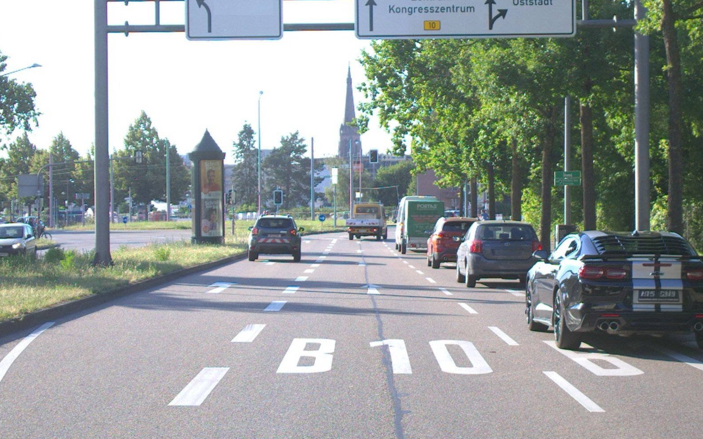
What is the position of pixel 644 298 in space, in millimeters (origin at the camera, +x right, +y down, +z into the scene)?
(3033, 811, 15746)

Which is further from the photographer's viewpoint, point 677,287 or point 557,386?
point 677,287

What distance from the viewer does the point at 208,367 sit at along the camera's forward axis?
14876 millimetres

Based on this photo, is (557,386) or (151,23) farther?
(151,23)

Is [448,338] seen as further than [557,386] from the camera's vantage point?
Yes

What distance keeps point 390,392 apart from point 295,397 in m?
0.92

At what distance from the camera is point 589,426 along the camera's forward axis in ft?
35.9

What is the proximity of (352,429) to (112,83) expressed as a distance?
25.2 metres

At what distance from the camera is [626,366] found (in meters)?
15.3

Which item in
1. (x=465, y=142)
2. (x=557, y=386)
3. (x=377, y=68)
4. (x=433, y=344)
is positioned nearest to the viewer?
(x=557, y=386)

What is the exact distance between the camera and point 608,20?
122 feet

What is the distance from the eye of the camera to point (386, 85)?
58035 millimetres

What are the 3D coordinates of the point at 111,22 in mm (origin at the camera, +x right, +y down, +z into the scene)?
(-5458, -4449, 34795)

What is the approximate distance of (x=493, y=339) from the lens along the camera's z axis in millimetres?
18396

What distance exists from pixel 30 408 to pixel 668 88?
90.6 ft

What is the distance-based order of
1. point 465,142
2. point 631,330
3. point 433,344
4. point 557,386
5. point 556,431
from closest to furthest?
point 556,431, point 557,386, point 631,330, point 433,344, point 465,142

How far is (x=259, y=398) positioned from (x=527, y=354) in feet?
16.3

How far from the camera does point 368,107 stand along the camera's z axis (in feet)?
206

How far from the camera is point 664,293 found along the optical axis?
1569cm

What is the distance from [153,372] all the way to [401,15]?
70.0ft

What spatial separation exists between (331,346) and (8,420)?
654 centimetres

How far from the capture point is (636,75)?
3987 centimetres

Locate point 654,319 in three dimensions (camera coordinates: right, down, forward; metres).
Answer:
(3.13, 1.03, 15.74)
